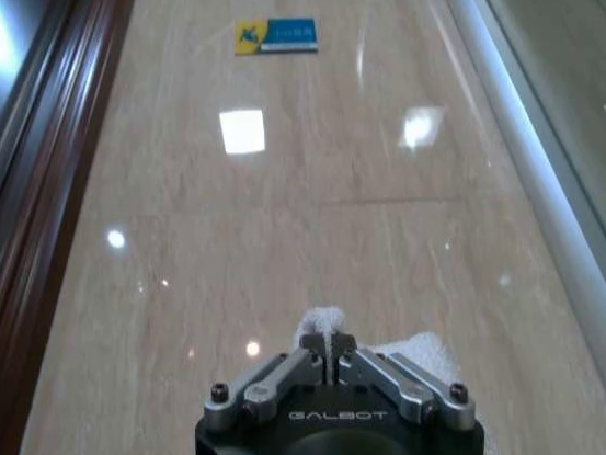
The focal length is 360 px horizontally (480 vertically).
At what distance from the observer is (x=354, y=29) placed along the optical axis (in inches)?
20.94

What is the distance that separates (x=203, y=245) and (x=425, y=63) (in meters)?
0.36

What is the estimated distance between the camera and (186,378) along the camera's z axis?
0.30 metres

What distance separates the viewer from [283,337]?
12.51 inches

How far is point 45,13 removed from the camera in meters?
0.70

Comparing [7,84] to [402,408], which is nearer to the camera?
[402,408]

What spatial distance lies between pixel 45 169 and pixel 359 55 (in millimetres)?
399

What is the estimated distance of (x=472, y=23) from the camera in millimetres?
517

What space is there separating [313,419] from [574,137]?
0.41 metres

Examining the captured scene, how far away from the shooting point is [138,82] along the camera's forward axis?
0.47 m

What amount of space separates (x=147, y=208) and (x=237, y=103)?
15.1 centimetres

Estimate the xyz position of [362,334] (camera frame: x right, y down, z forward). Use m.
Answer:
(0.053, 0.072, 0.318)

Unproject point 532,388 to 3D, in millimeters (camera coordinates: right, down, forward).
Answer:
(194, 103, 297)

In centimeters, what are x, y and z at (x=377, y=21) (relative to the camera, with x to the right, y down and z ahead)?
(11.4, -23.7, 54.3)

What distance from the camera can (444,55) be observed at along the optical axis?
0.51 meters

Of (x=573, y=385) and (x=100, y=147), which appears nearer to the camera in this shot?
(x=573, y=385)

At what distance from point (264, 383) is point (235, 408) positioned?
0.049ft

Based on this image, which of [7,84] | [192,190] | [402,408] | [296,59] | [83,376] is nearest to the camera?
[402,408]

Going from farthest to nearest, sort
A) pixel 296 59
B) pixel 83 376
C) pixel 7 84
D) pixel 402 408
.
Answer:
pixel 7 84 → pixel 296 59 → pixel 83 376 → pixel 402 408

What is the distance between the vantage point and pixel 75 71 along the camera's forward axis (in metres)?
0.45

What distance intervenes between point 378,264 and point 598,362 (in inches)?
7.82

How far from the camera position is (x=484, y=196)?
39.1 cm

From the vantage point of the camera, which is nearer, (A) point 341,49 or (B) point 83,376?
(B) point 83,376
